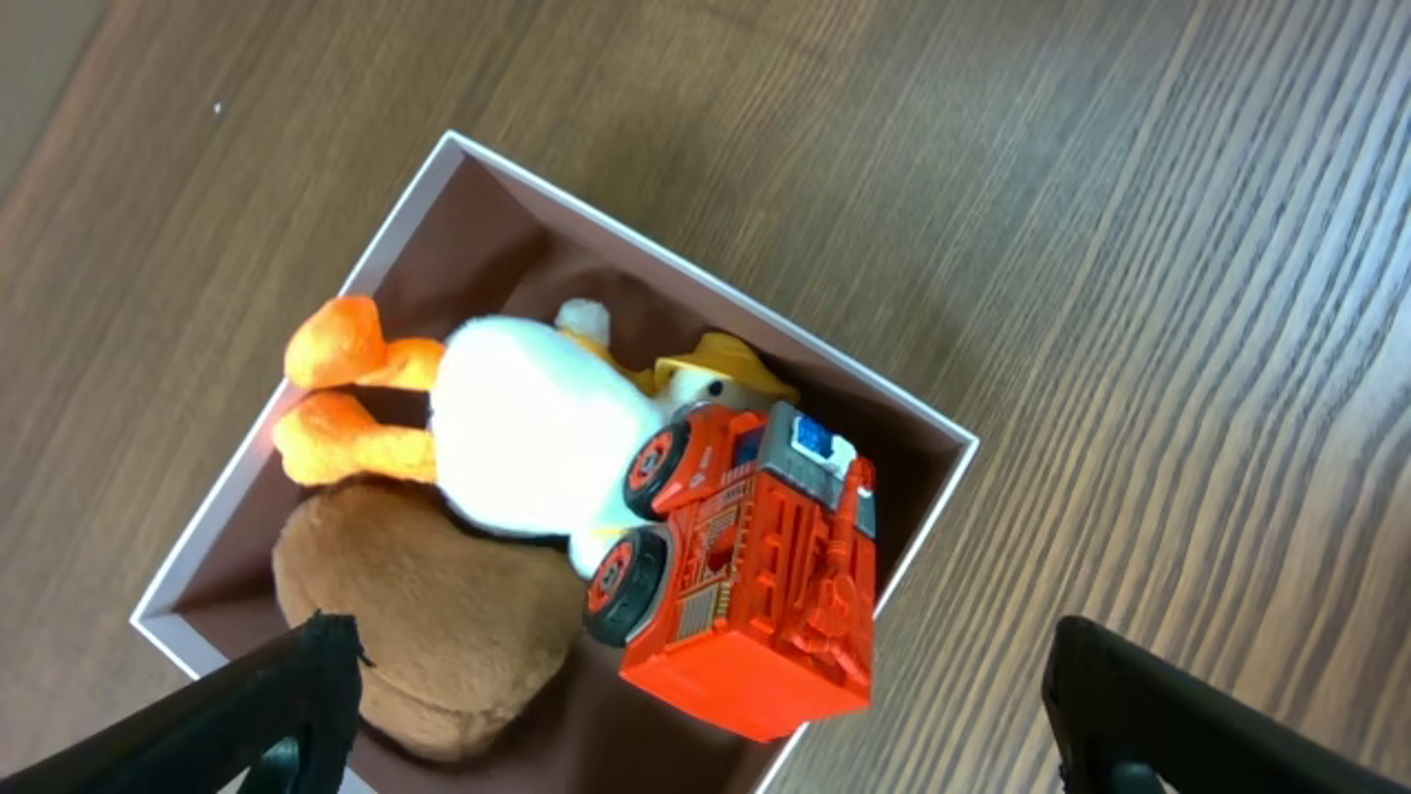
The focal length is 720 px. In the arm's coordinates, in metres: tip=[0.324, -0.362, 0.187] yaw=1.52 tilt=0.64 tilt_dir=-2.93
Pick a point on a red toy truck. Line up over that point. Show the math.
Red toy truck: pixel (733, 592)
Going straight down, the gripper lands at: (752, 598)
Gap right in the image ≈ -0.004 m
Gap up in the image ≈ 0.001 m
Image right, in the arm's axes = (cos(yaw), sin(yaw)) = (cos(1.52), sin(1.52)) = (0.051, 0.999)
Image up, in the arm's axes = (-sin(yaw), cos(yaw)) = (-0.999, 0.051)
Move = gap right × image right + gap up × image up = -0.004 × (0.051, 0.999) + 0.001 × (-0.999, 0.051) = (-0.001, -0.004) m
New position = tip + move = (0.324, -0.362) + (-0.001, -0.004) = (0.323, -0.366) m
Distance to move = √((-0.001)² + (-0.004)²) = 0.004 m
Lined up before moving (within 0.02 m)? 0.004 < 0.02, so yes
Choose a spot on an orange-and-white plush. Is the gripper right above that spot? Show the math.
Orange-and-white plush: pixel (545, 415)
Going straight down, the gripper lands at: (752, 598)
Gap right in the image ≈ -0.077 m
Gap up in the image ≈ 0.049 m
Image right, in the arm's axes = (cos(yaw), sin(yaw)) = (cos(1.52), sin(1.52)) = (0.051, 0.999)
Image up, in the arm's axes = (-sin(yaw), cos(yaw)) = (-0.999, 0.051)
Move = gap right × image right + gap up × image up = -0.077 × (0.051, 0.999) + 0.049 × (-0.999, 0.051) = (-0.053, -0.074) m
New position = tip + move = (0.324, -0.362) + (-0.053, -0.074) = (0.271, -0.436) m
Distance to move = √((-0.053)² + (-0.074)²) = 0.091 m
Lined up (within 0.02 m)? 0.091 ≥ 0.02, so no
